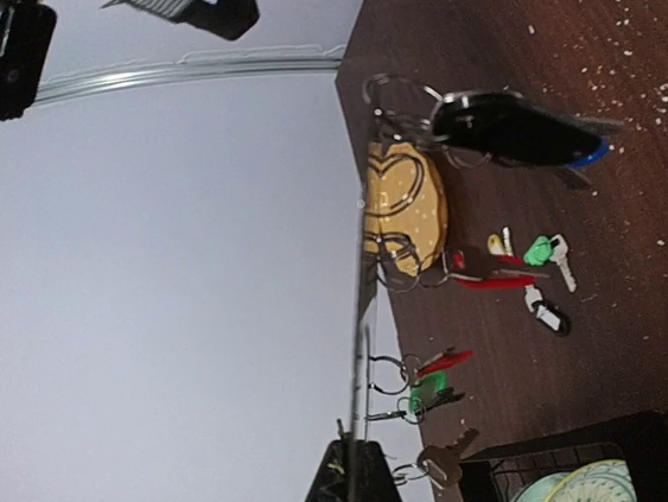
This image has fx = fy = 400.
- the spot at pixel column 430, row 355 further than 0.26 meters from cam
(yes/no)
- Yes.
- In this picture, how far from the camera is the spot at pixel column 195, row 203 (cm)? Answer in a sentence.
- The range from the camera to the spot at pixel column 195, row 203 is 73.1 centimeters.
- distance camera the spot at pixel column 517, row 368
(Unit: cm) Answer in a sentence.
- Relative to the camera, the spot at pixel column 517, row 368 sits at a depth of 39.7 centimeters.
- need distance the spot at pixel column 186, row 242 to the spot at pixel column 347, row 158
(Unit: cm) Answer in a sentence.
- A string stretched from the spot at pixel column 186, row 242 to the spot at pixel column 347, row 158 would measure 36.8 centimeters.
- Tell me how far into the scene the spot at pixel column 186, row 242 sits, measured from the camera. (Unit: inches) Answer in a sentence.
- The distance between the lens and the spot at pixel column 186, row 242 is 27.8 inches.
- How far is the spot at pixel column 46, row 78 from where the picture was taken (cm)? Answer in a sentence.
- The estimated depth of the spot at pixel column 46, row 78 from the camera is 68.4 centimeters.
